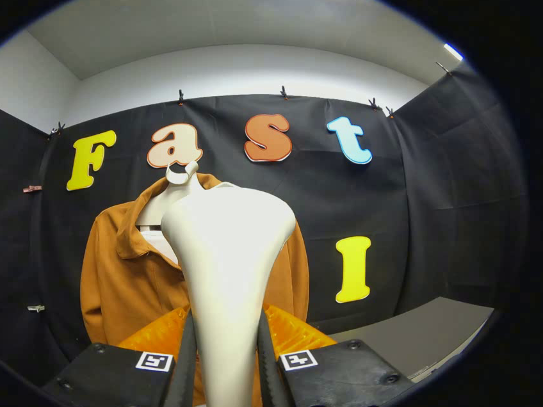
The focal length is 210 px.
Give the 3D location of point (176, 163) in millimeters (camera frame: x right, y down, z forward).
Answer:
(-351, -179, 719)

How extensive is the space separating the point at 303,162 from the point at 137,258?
0.746 m

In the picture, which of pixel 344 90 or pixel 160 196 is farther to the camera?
pixel 344 90

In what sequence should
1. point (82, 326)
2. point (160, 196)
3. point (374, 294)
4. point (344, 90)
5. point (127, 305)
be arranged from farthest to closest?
point (344, 90) → point (374, 294) → point (82, 326) → point (160, 196) → point (127, 305)

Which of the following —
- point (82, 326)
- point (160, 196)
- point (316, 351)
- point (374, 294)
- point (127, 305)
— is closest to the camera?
point (316, 351)

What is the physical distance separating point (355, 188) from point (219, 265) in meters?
0.887

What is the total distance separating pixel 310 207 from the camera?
832mm

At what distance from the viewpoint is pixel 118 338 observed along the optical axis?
21.2cm

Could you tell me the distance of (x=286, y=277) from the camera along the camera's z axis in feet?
1.032

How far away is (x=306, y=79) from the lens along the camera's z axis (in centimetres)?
110.1

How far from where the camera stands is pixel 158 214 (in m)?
0.323

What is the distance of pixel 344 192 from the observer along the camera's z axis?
34.36 inches

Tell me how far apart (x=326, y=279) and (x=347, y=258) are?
0.135 m

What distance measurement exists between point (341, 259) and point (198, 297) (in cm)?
81.6

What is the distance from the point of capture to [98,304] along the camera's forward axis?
0.769 ft

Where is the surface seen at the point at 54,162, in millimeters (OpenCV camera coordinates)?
(-993, -257, 561)

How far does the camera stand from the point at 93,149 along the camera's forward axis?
639mm

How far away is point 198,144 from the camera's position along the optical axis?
2.509ft

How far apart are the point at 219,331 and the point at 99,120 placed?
111.9 cm

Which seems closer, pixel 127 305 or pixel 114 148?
pixel 127 305

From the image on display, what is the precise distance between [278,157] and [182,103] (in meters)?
0.538

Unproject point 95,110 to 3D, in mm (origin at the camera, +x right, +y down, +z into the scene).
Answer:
(-942, -645, 751)

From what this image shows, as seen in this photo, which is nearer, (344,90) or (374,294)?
(374,294)
